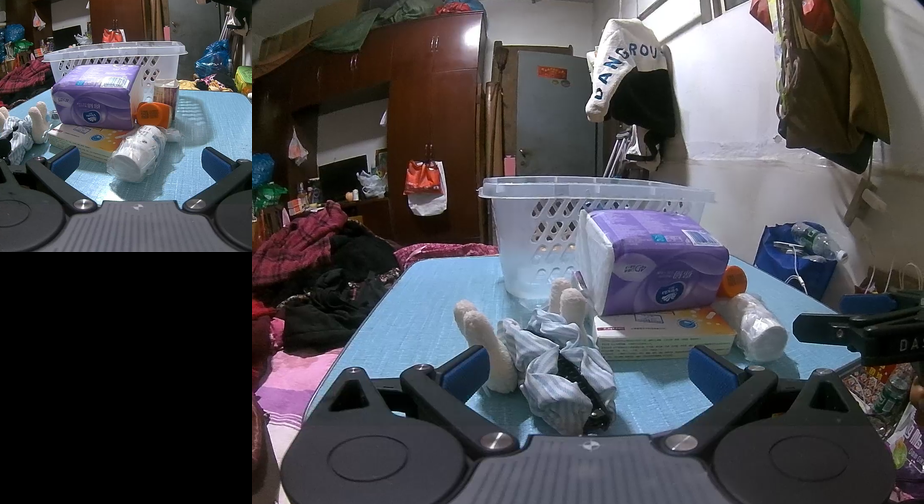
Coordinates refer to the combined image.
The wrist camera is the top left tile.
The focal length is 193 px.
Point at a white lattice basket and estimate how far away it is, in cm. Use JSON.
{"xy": [118, 54], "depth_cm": 31.6}
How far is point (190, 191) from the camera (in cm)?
18.6
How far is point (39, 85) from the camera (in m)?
1.246
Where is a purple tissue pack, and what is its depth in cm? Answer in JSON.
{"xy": [97, 98], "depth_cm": 24.8}
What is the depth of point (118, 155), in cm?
19.1
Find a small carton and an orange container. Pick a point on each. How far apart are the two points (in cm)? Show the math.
Small carton: pixel (166, 92), depth ≈ 31.7 cm
Orange container: pixel (152, 115), depth ≈ 25.2 cm
Offset across the image ≈ 4.4 cm
Depth offset = 31.7 − 25.2 = 6.5 cm
Distance = √(offset across the image² + depth offset²) = √(4.4² + 6.5²) = 7.8 cm
